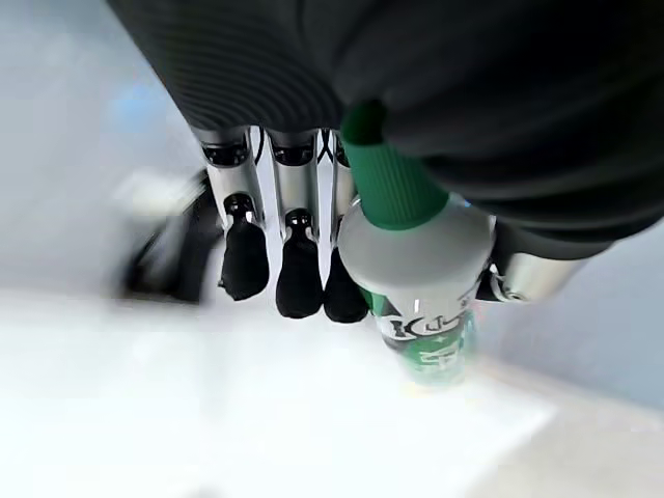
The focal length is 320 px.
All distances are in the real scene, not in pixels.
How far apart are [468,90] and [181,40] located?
0.173ft

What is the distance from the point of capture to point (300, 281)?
5.37 inches

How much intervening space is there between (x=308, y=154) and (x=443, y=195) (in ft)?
0.217

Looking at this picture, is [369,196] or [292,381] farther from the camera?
[292,381]

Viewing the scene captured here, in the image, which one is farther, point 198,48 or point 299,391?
point 299,391

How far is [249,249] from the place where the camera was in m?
0.135

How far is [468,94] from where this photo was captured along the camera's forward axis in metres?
0.048

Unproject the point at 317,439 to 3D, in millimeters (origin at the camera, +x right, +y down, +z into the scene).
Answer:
(-25, 200, 380)

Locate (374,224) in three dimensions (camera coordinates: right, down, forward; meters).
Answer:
(0.010, -0.013, 0.094)

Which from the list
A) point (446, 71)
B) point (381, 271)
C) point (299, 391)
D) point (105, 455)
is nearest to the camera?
point (446, 71)

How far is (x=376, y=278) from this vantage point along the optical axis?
0.097 m

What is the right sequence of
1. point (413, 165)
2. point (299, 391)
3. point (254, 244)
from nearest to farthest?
point (413, 165), point (254, 244), point (299, 391)

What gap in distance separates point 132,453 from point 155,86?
427mm

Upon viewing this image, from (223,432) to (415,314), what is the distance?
0.358 meters

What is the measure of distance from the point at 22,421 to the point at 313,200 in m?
0.315

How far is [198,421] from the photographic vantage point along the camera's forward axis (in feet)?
1.179

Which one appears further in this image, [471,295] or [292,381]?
[292,381]

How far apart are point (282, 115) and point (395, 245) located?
0.045m

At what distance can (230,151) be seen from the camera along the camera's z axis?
122 mm

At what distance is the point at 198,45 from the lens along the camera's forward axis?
61 mm

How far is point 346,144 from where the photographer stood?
0.076 metres

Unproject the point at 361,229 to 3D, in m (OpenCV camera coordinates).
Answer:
(0.007, -0.012, 0.098)

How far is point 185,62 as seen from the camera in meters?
0.066
